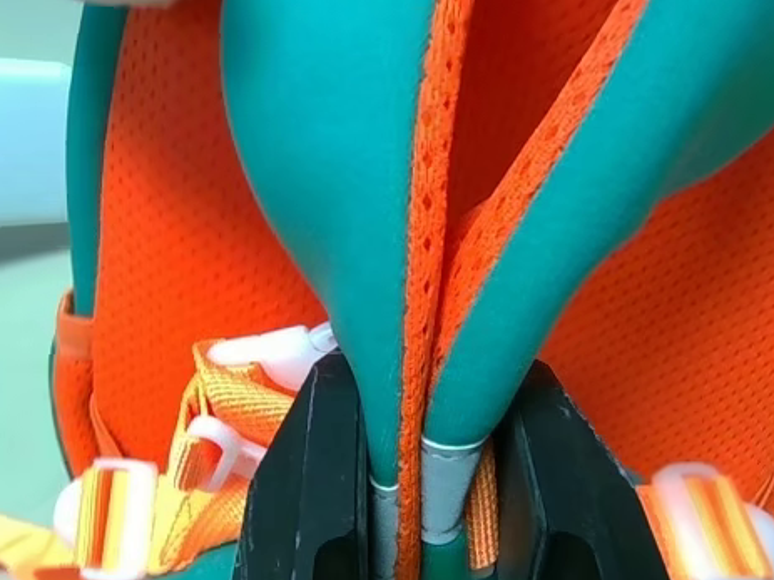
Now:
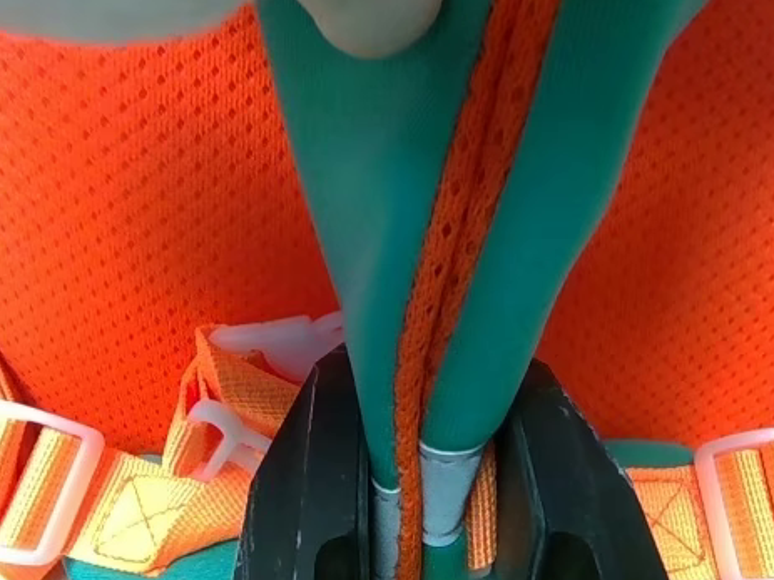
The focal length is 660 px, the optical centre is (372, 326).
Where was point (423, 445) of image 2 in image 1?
moved
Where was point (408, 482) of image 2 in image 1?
moved
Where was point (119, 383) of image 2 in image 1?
hidden
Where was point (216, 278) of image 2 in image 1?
hidden
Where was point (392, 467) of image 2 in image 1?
moved
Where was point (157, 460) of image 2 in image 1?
out of view
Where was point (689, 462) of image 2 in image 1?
out of view
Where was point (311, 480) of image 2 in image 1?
on the gripper
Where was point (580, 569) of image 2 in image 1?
on the gripper
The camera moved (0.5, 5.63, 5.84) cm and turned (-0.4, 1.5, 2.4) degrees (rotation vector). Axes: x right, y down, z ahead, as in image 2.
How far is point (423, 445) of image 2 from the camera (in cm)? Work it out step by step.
Same point in image 1: it moved, so can't triangulate
Depth ≈ 9.2 cm
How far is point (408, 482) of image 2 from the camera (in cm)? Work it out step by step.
Same point in image 1: it moved, so can't triangulate
Depth ≈ 9.2 cm
